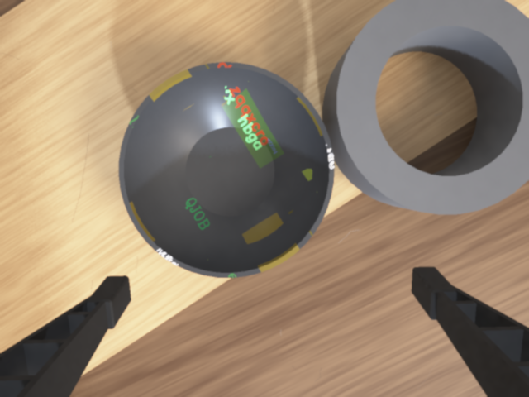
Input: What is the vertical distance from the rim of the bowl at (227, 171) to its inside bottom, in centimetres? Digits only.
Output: 3.2
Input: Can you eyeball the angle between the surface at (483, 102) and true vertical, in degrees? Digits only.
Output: 0
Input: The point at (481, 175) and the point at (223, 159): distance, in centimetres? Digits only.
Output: 14.2
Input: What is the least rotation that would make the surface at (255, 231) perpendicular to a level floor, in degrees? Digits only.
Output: 48
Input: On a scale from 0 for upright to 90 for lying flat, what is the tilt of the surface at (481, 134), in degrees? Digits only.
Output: 0
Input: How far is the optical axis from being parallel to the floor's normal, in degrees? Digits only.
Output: 3
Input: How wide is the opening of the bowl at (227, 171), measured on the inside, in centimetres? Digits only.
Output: 10.9
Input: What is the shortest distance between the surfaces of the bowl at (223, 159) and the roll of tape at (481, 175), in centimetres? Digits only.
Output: 0.4
